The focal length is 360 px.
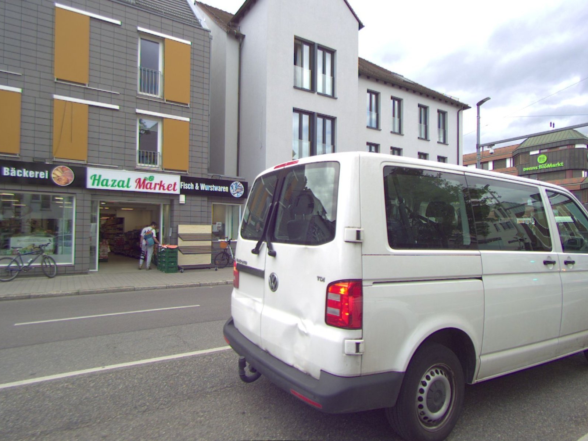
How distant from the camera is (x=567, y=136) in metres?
54.1

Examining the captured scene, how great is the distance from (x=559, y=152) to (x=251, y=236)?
6557 cm

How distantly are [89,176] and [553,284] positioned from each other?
12.3 meters

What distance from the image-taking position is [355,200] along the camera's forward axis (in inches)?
89.3

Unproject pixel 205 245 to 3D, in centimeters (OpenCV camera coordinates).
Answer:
(-334, 92, 1358)

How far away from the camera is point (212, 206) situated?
16.4 meters

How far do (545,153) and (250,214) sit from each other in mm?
65634

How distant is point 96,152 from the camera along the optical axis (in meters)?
11.7

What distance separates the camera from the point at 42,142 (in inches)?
428

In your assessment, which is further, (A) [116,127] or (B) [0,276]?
(A) [116,127]

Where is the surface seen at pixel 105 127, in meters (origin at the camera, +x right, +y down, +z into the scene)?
(-6.30, -2.98, 11.85)

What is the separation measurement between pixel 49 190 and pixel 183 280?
17.7 ft

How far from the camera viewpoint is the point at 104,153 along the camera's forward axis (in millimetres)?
11846

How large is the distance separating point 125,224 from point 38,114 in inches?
412

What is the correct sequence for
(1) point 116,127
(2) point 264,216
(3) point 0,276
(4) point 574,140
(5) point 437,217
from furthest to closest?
1. (4) point 574,140
2. (1) point 116,127
3. (3) point 0,276
4. (5) point 437,217
5. (2) point 264,216

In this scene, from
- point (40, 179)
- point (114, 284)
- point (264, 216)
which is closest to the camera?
point (264, 216)

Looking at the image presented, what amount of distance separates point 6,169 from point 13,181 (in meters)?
0.37

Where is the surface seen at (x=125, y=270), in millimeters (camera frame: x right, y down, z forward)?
(-5556, 1574, 11692)

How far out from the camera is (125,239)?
1954 cm

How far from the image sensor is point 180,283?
9.81 meters

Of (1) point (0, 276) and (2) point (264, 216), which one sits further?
(1) point (0, 276)

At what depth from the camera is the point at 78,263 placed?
1139 cm
